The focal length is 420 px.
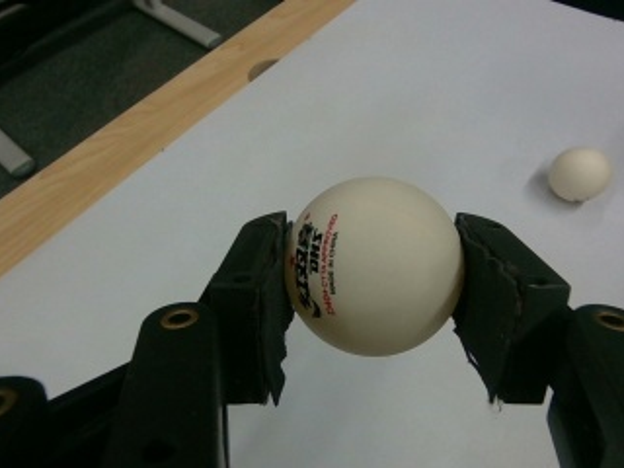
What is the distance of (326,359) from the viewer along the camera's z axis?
0.865ft

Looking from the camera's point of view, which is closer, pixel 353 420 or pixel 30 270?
pixel 353 420

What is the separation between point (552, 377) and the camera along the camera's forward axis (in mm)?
74

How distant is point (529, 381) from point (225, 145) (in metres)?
0.338

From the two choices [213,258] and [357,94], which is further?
[357,94]

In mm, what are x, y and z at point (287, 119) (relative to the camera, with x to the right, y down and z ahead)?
(-22, -104, 386)

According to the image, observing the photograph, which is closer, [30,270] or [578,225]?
[578,225]

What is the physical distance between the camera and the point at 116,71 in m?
1.541

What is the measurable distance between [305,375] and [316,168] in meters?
0.168

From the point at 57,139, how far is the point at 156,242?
4.242 ft

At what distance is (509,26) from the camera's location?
43.4cm

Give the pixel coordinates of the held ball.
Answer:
[377, 266]

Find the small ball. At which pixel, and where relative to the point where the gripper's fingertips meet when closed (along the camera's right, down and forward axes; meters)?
(578,174), offset (0.170, -0.049, 0.172)

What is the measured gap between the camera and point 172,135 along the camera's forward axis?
1.374 ft

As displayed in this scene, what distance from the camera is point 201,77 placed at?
18.32 inches

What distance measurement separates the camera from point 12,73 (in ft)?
5.200

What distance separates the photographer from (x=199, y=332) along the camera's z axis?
6.9cm

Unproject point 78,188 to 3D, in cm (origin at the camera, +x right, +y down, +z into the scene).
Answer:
(-21.1, -4.2, 39.2)

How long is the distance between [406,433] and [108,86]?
5.253 feet
